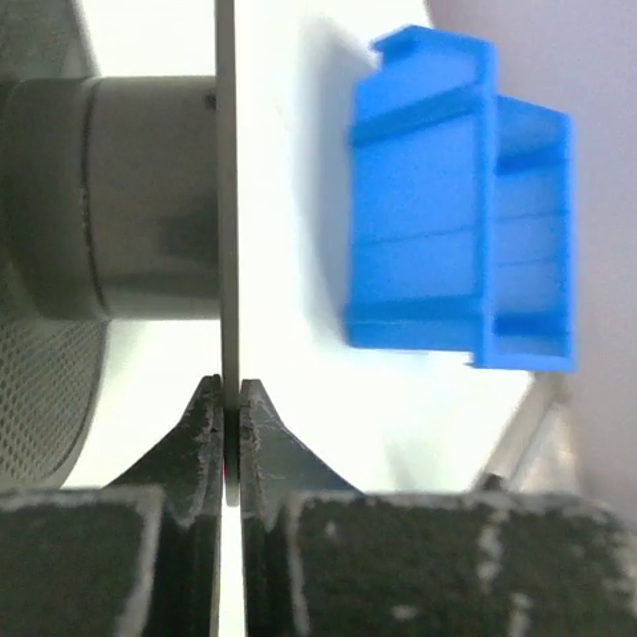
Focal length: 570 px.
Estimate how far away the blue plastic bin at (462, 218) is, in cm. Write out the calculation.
Physical size ≈ 21.2 cm
Opposite edges: (458, 350), (470, 37)
Size in pixels = √((470 - 458)² + (350 - 37)²) = 313 px
Distance = focal length × physical size / size in pixels = 570 × 21.2 / 313 = 38.6 cm
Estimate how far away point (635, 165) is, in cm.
54.6
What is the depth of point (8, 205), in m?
0.161
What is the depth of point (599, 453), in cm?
74.3
